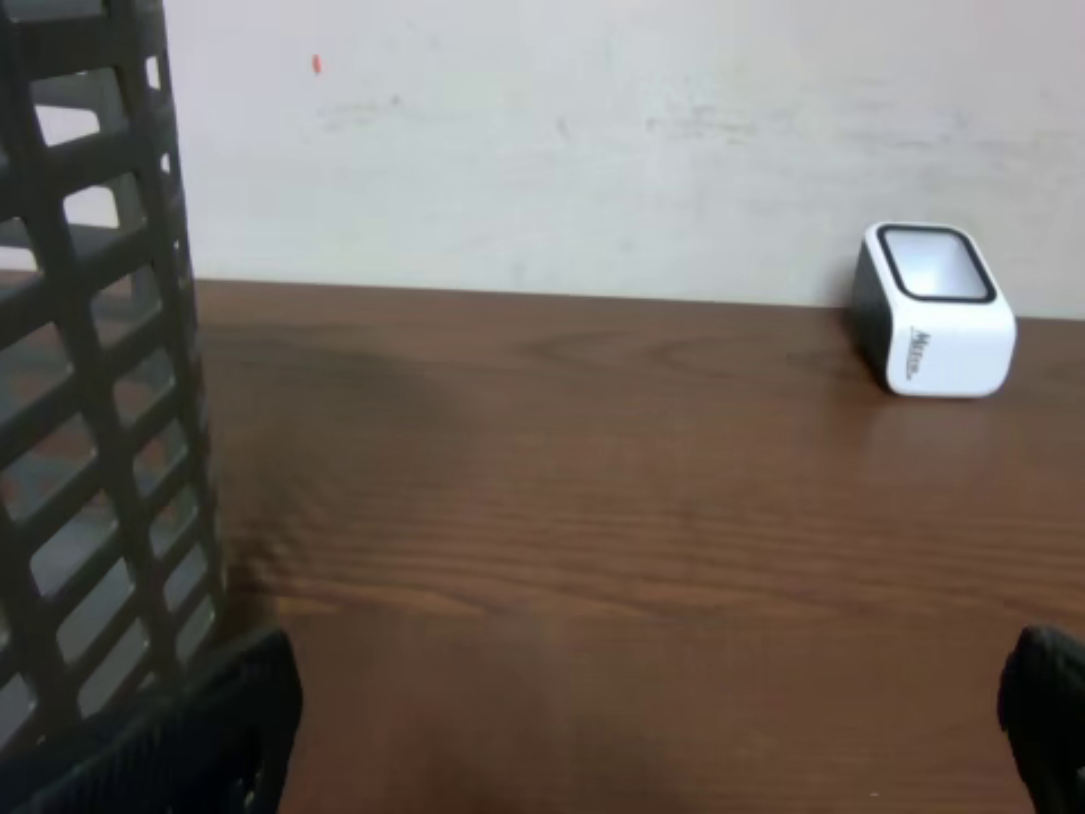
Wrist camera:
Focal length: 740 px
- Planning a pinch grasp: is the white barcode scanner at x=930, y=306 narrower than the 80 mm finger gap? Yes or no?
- No
